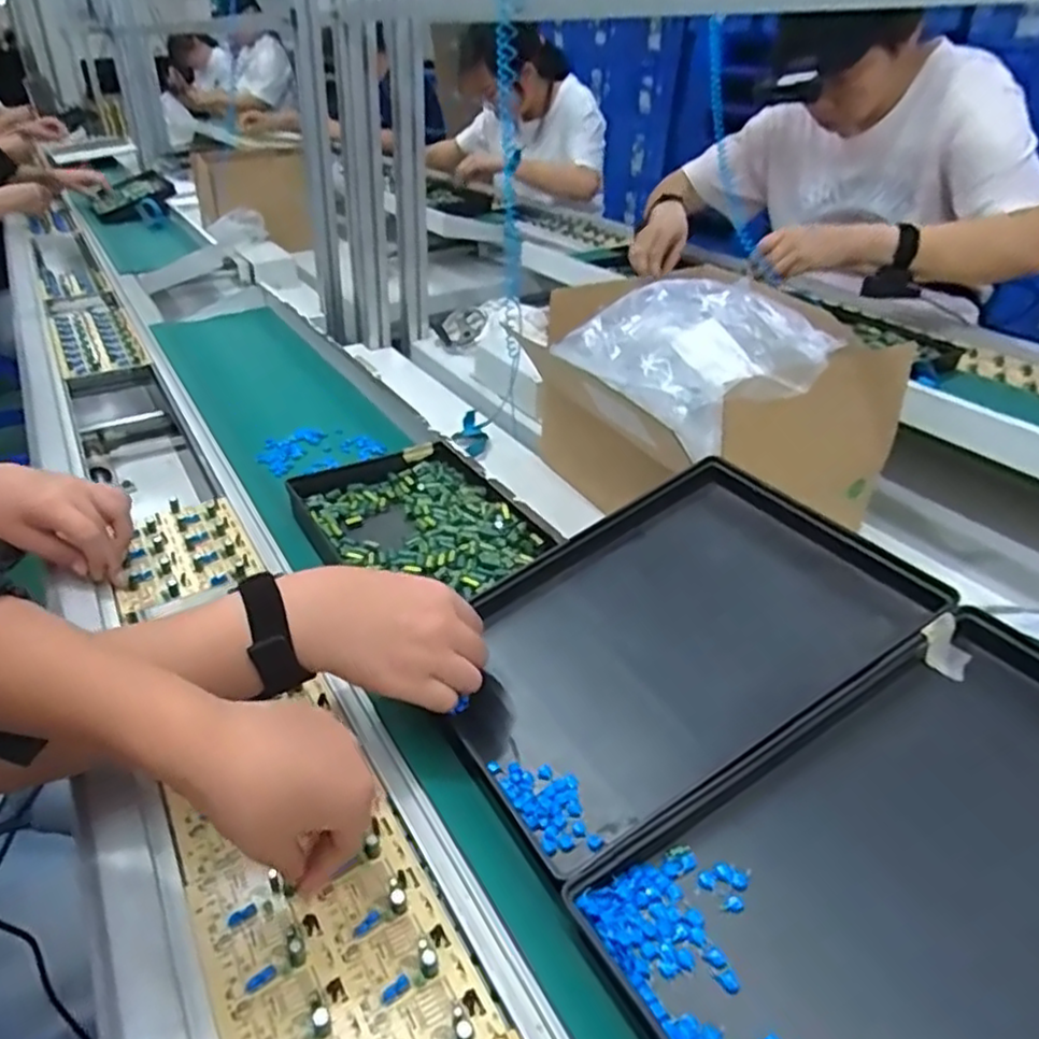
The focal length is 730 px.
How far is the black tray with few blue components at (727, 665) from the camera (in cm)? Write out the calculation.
Edges: (526, 842), (918, 569)
Actual size ≈ 30.8 cm
Apparent size = √((918 − 526)² + (842 − 569)²) = 478 px
Distance from the camera = focal length × actual size / apparent size = 730 × 30.8 / 478 = 47.0 cm
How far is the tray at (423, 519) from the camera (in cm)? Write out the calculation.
Edges: (287, 480), (561, 539)
Actual size ≈ 24.2 cm
Apparent size = √((561 − 287)² + (539 − 480)²) = 280 px
Distance from the camera = focal length × actual size / apparent size = 730 × 24.2 / 280 = 63.1 cm
